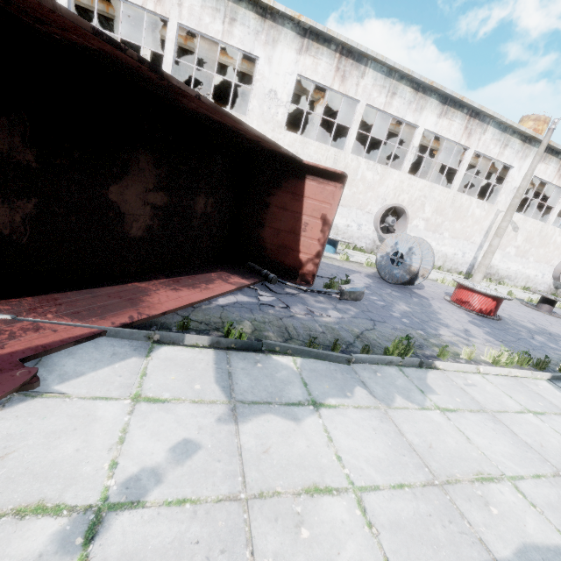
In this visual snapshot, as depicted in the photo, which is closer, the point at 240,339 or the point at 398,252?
the point at 240,339

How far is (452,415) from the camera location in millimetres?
4000

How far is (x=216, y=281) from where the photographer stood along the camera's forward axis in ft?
20.1

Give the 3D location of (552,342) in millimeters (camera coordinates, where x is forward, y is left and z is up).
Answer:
(9562, -9279, -2107)

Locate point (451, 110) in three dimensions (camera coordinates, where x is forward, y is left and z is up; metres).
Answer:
(16.59, -10.14, 10.09)

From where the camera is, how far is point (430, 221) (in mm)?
18938

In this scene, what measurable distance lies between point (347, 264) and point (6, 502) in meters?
12.6

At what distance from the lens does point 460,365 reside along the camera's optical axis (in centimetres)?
539

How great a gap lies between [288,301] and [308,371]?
253 cm

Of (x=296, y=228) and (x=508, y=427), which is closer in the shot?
(x=508, y=427)

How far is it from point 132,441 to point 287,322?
3.42 metres

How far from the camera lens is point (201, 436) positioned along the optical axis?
103 inches

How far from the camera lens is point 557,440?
4.10 m

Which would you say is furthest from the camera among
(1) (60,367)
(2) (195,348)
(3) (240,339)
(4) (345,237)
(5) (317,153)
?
(4) (345,237)

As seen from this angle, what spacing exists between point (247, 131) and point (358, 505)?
5159 mm

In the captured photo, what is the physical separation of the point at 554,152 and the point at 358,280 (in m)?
20.2

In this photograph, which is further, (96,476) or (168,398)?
(168,398)

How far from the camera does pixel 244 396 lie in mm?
3244

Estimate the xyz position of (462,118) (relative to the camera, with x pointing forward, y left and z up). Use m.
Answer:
(16.94, -10.98, 9.77)

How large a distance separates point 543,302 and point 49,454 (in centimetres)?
2113

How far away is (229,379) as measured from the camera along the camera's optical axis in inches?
136

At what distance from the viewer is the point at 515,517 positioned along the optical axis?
8.82 feet

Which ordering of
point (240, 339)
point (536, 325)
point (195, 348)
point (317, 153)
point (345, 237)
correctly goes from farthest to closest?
point (345, 237) > point (317, 153) > point (536, 325) > point (240, 339) > point (195, 348)
